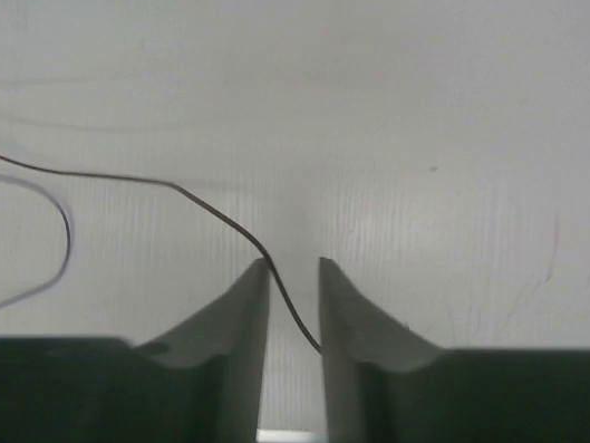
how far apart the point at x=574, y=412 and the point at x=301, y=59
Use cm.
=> Straight line: 28.2 cm.
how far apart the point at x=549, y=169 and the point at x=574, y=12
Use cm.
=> Straight line: 10.4 cm.
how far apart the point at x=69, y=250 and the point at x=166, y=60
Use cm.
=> Straight line: 14.2 cm.
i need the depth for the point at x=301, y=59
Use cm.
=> 28.6 cm from the camera.
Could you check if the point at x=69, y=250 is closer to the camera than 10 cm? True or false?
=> false
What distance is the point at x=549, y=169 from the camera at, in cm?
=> Close to 28.7 cm.
